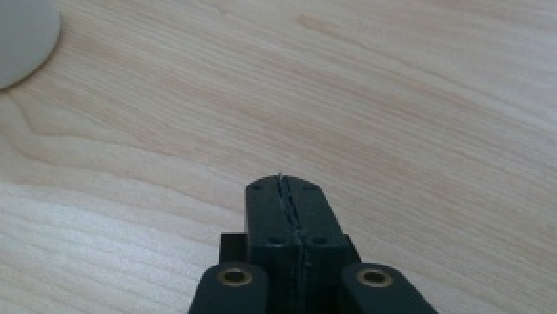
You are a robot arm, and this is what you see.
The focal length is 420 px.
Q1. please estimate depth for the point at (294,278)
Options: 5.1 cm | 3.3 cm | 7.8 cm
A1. 7.8 cm

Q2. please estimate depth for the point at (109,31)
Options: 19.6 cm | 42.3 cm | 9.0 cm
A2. 19.6 cm

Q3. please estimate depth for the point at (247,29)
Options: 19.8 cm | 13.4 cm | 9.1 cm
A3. 19.8 cm

